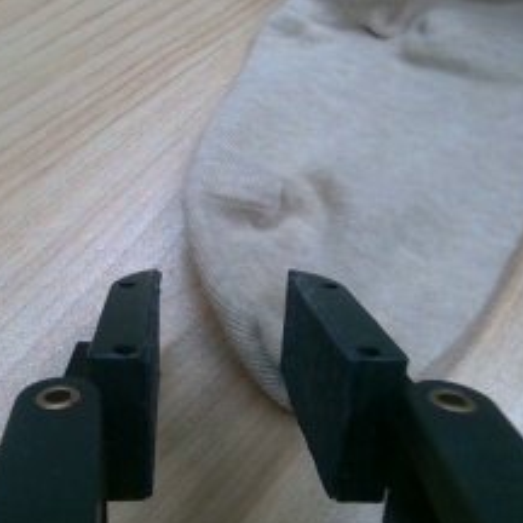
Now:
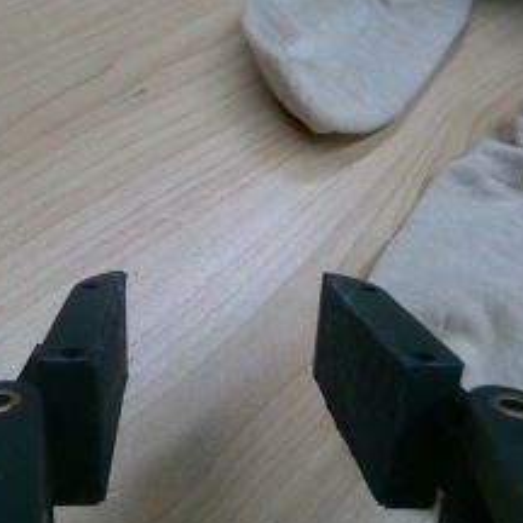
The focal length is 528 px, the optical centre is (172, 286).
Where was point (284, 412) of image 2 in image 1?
hidden
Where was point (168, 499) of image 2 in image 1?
out of view
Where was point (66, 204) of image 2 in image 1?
out of view
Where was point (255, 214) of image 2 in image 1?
[53, 208]
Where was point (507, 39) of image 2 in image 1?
out of view
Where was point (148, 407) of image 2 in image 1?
out of view
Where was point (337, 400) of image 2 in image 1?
on the gripper
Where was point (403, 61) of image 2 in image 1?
out of view
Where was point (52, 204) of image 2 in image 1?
out of view
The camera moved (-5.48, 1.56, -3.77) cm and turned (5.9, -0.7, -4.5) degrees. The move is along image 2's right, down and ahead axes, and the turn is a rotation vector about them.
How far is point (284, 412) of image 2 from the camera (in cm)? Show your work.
Same point in image 1: hidden, so can't triangulate
Depth by eye ≈ 13.7 cm
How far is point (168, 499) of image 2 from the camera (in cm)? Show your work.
Same point in image 1: out of view, so can't triangulate
Depth by eye ≈ 12.4 cm
